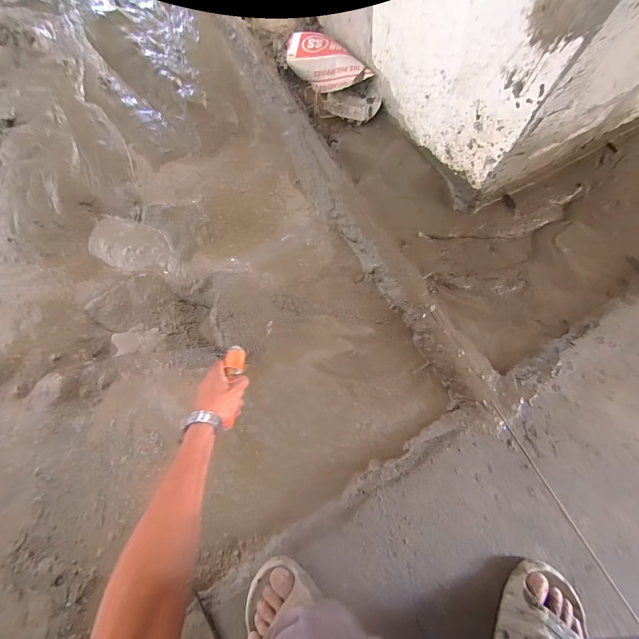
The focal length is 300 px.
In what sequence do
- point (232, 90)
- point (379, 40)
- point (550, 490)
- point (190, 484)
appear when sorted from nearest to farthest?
point (190, 484) → point (550, 490) → point (379, 40) → point (232, 90)

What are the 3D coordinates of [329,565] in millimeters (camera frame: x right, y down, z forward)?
(15, 384, 468)

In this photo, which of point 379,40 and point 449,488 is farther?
point 379,40

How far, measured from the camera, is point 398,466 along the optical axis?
512mm

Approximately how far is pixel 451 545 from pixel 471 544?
3.1 centimetres

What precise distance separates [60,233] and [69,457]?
1.570 ft

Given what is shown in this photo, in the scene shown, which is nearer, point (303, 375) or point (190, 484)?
point (190, 484)

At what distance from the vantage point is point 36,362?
0.588 m

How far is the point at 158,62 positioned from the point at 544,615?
138.5 centimetres

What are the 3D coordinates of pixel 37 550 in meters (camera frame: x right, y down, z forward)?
(-0.478, 0.391, 0.508)

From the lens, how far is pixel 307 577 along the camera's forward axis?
1.496ft

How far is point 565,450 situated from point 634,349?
0.773ft

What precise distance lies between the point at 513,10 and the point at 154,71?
2.750 feet

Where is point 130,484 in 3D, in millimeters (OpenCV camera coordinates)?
(-338, 294, 535)

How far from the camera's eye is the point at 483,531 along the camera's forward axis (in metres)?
0.479

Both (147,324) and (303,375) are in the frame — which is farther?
(147,324)

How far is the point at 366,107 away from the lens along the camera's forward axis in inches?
30.96

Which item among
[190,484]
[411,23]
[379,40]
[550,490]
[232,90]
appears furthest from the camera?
[232,90]

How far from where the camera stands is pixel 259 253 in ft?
2.159

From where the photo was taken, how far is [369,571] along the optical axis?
0.464 meters

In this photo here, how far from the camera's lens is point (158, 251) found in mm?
674

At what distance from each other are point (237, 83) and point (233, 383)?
0.762 m

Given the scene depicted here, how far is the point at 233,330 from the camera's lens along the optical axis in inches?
22.83
